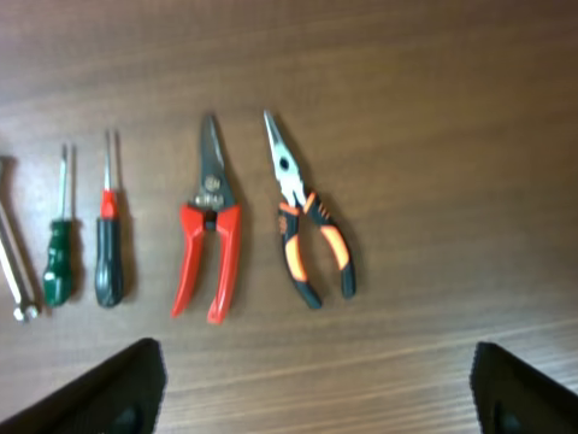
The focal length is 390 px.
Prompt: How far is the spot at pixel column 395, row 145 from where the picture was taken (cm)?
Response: Roughly 32 cm.

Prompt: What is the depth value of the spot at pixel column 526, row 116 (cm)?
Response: Roughly 31 cm.

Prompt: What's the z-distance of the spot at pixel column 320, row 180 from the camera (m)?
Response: Roughly 0.33 m.

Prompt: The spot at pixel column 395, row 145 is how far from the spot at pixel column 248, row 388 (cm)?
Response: Roughly 24 cm.

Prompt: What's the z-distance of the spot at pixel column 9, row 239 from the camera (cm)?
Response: Roughly 36 cm.

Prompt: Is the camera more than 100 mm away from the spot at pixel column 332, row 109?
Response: Yes.

